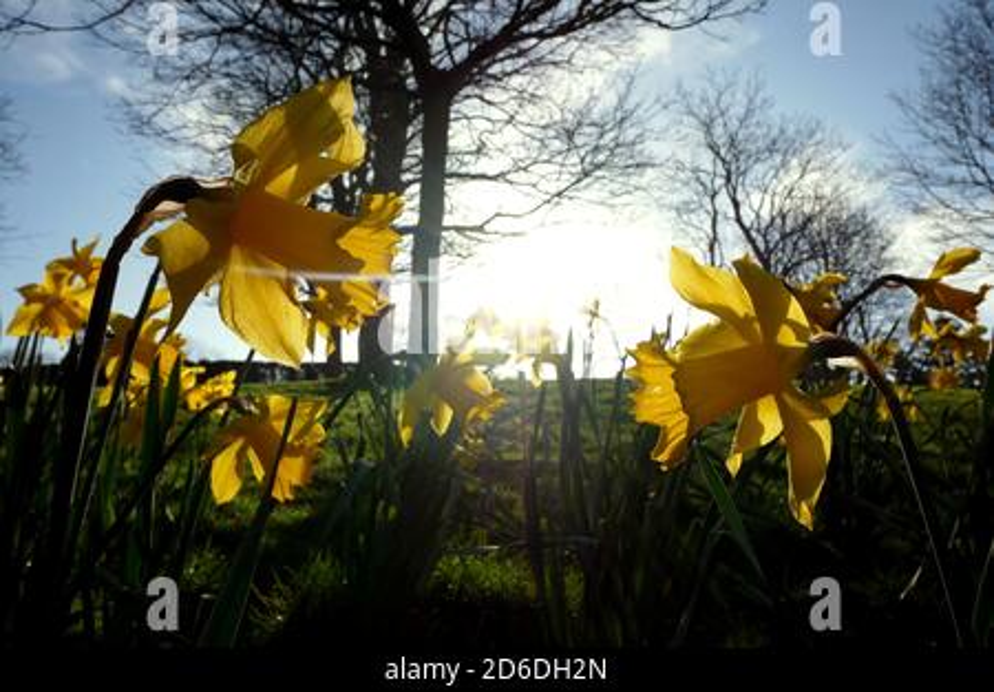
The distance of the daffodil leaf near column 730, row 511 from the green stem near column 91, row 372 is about 25.4 centimeters.
